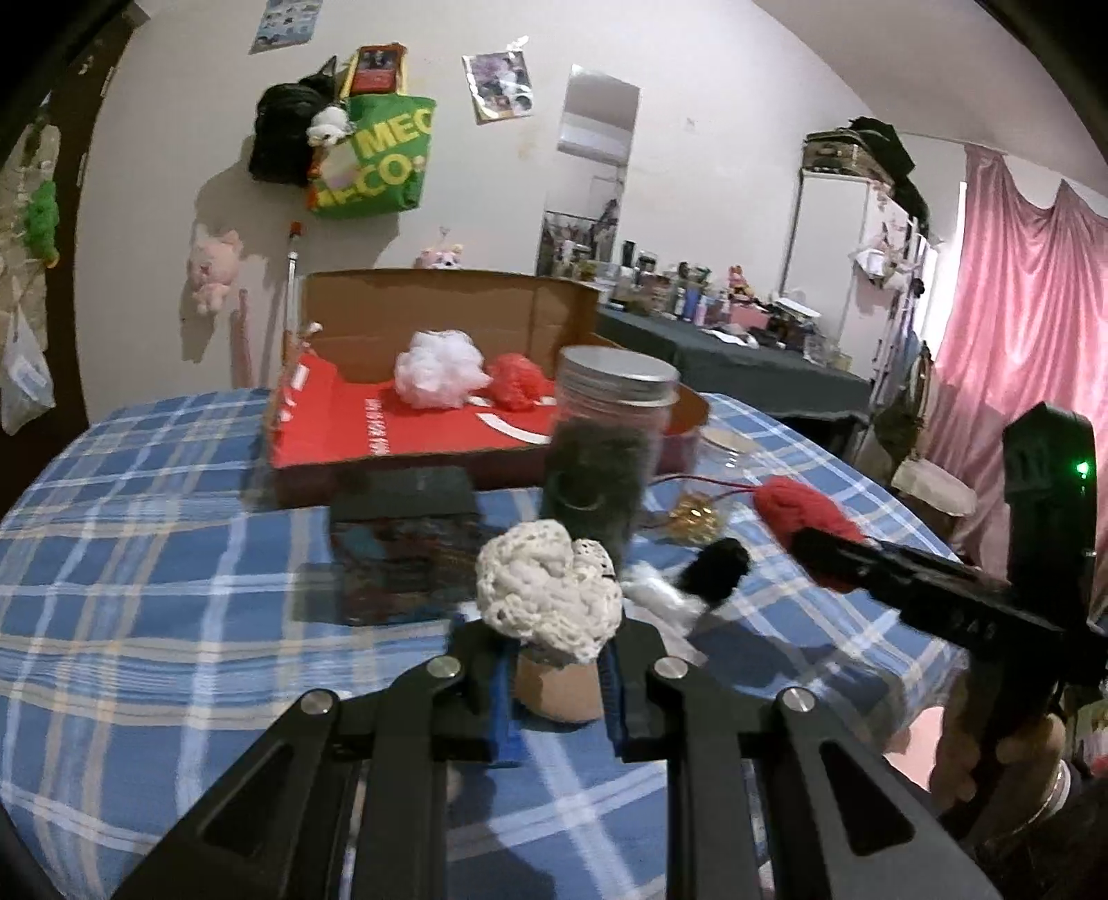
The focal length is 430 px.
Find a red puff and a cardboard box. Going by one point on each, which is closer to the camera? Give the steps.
Red puff: pixel (517, 385), depth: about 44.0 cm
Cardboard box: pixel (325, 435), depth: about 31.5 cm
Comparison: 31.5 < 44.0
Closer to the camera: cardboard box
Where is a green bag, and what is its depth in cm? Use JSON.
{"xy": [371, 173], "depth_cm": 81.9}
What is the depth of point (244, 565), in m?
0.193
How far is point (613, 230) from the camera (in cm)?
137.6
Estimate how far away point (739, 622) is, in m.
0.226
